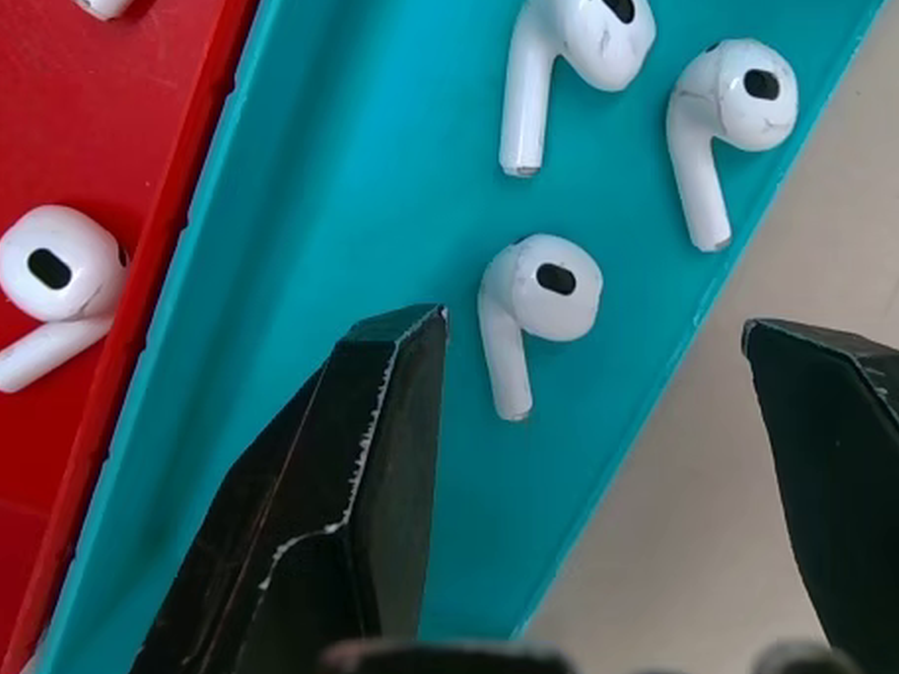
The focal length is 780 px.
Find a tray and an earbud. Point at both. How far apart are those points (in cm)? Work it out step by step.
Tray: pixel (355, 196), depth ≈ 12.0 cm
Earbud: pixel (734, 95), depth ≈ 10.8 cm
Offset across the image ≈ 5.7 cm
Depth offset = 12.0 − 10.8 = 1.2 cm
Total distance = √(offset across the image² + depth offset²) = √(5.7² + 1.2²) = 5.8 cm
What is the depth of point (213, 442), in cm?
13.1
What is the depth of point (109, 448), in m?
0.101
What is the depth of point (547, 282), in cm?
11.6
